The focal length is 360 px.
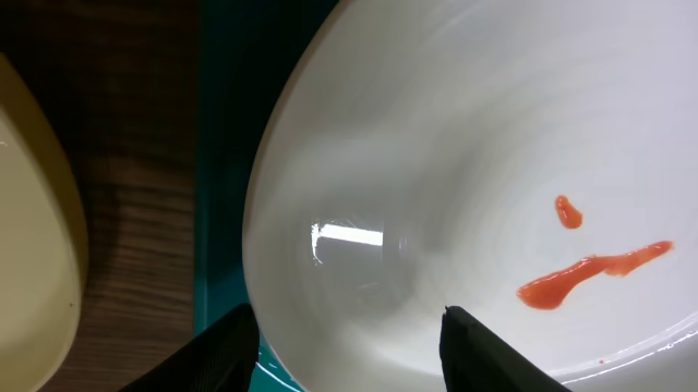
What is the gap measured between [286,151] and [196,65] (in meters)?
0.030

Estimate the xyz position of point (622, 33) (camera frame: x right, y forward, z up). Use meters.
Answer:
(0.063, 0.082, 0.038)

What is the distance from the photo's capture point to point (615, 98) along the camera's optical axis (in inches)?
3.49

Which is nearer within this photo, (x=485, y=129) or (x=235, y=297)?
(x=485, y=129)

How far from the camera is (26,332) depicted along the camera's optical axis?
124 mm

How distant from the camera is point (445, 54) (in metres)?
0.081

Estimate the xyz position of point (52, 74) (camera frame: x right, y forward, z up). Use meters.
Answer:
(-0.072, 0.085, 0.030)

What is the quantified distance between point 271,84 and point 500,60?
5.5cm

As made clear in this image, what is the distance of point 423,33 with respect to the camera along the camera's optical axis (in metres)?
0.079

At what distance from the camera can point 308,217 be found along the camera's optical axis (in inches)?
3.74

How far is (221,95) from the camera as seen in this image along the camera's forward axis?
89 mm

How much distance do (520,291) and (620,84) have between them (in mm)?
65

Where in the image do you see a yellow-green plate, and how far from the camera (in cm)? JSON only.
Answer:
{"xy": [31, 250], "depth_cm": 10.9}

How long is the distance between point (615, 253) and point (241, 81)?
0.401ft

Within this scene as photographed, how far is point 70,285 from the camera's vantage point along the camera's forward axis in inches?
4.45

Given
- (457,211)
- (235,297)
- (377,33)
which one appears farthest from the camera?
(235,297)

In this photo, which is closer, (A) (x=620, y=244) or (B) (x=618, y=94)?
(B) (x=618, y=94)

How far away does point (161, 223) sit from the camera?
107 mm
